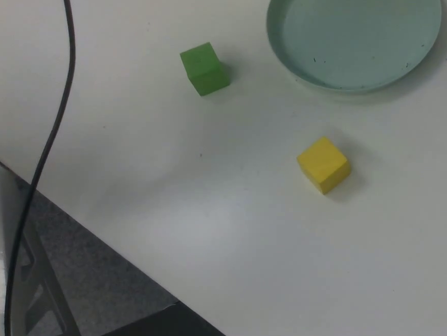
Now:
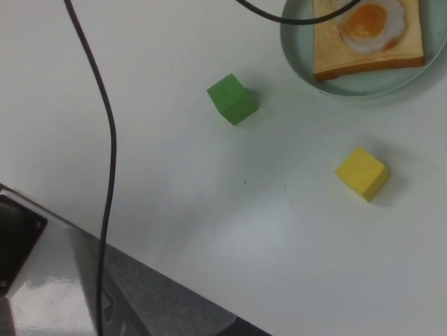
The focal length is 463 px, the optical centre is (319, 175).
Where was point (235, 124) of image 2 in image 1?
[202, 94]
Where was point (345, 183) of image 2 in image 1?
[304, 170]
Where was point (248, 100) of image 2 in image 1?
[220, 72]
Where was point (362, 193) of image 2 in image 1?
[320, 184]
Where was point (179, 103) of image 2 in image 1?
[148, 63]
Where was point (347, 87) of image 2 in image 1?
[324, 79]
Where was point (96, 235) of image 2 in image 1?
[27, 180]
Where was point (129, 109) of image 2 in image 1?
[93, 60]
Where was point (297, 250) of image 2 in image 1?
[242, 231]
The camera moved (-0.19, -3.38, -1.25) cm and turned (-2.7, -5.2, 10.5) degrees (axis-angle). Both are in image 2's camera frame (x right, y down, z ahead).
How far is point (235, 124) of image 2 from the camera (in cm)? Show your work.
Match in image 1: (202, 94)
Lens distortion: small
Corrected for the turn = (202, 94) rotated by (2.7, 5.2, -10.5) degrees = (230, 92)
Disparity in y = 92 - 124 = -32 px
Pixels from centre = 92 - 175 = -83 px
Depth = (focal length · move down - pixels from centre · move ahead) / disparity = (463 · (-3.38) - (-83) · (-1.25)) / (-32) = (-1564.94 - 103.75) / (-32) = -1668.69 / (-32) = 52.1 cm
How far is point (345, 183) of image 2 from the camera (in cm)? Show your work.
Match in image 1: (304, 170)
Lens distortion: small
Corrected for the turn = (304, 170) rotated by (2.7, 5.2, -10.5) degrees = (343, 147)
Disparity in y = 147 - 183 = -36 px
Pixels from centre = 147 - 175 = -28 px
Depth = (focal length · move down - pixels from centre · move ahead) / disparity = (463 · (-3.38) - (-28) · (-1.25)) / (-36) = (-1564.94 - 35) / (-36) = -1599.94 / (-36) = 44.4 cm
